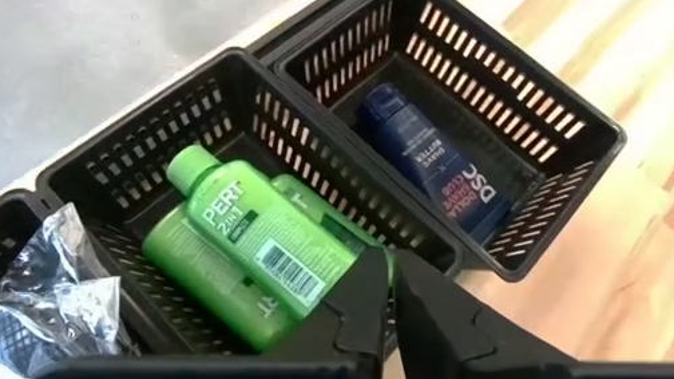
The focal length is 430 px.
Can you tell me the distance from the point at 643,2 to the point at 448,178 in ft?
0.85

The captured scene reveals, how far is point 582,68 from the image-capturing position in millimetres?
310

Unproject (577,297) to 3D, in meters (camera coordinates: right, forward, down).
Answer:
(0.137, 0.241, 0.062)

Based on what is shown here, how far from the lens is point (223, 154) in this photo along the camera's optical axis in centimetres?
25.1

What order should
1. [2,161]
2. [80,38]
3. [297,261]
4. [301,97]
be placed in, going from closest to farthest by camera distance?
1. [297,261]
2. [301,97]
3. [2,161]
4. [80,38]

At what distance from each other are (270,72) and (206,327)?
123 millimetres

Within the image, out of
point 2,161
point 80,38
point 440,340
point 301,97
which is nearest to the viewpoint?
point 440,340

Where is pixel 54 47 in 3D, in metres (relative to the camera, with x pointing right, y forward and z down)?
(-0.801, 1.246, -0.401)

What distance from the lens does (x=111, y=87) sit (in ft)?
3.97

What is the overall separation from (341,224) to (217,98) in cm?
9.2

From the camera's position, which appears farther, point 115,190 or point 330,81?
point 330,81

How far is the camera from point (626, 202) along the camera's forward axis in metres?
0.27

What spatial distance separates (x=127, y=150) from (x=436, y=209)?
0.477ft

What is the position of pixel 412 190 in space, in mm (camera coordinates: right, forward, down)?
(35, 197, 1)

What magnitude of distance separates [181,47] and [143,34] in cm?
11.9

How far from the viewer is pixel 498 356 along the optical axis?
0.185 ft

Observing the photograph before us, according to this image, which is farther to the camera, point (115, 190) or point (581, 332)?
point (581, 332)

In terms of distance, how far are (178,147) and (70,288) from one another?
9.0cm

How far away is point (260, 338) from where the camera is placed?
192mm

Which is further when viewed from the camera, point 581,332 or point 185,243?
point 581,332

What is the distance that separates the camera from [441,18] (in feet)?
0.84

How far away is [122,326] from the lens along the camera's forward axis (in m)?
0.15

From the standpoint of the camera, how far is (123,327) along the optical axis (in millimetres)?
154
